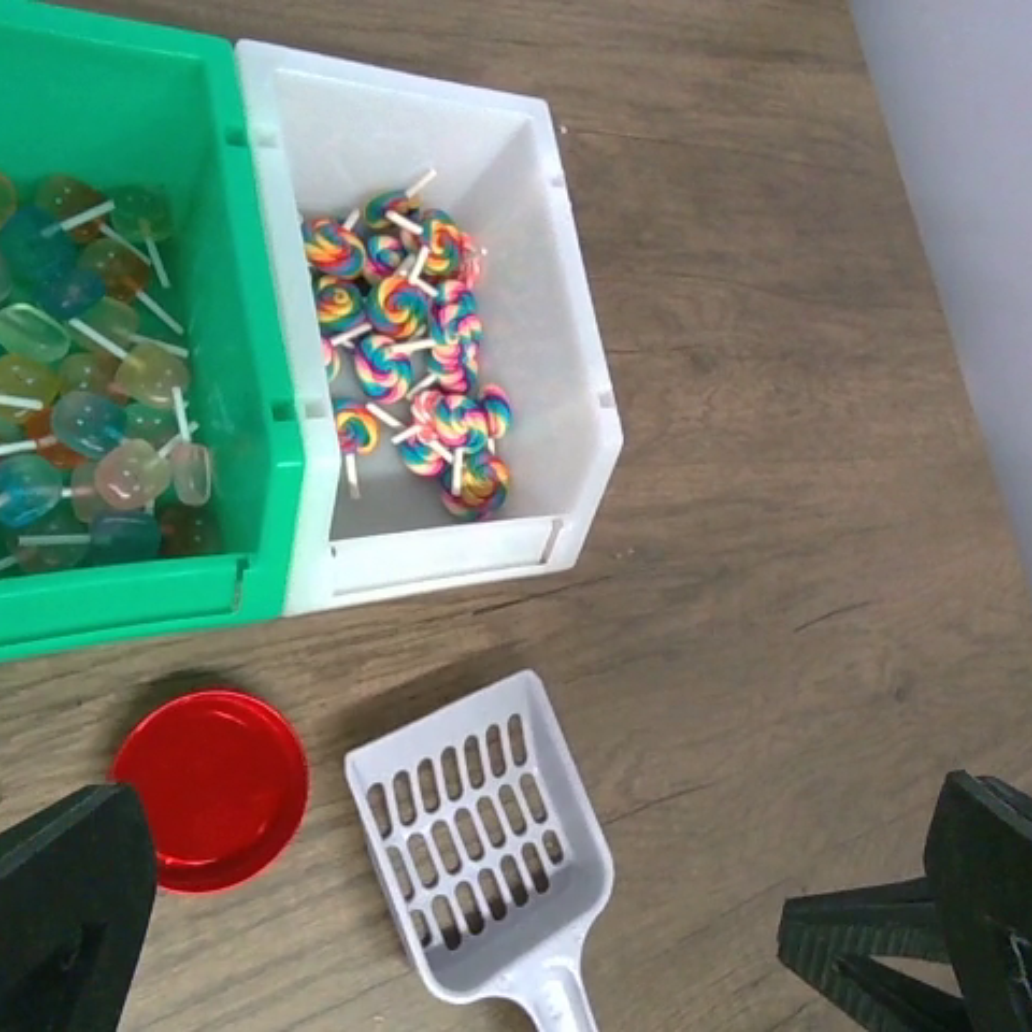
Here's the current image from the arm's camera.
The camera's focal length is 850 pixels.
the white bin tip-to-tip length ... 186 millimeters
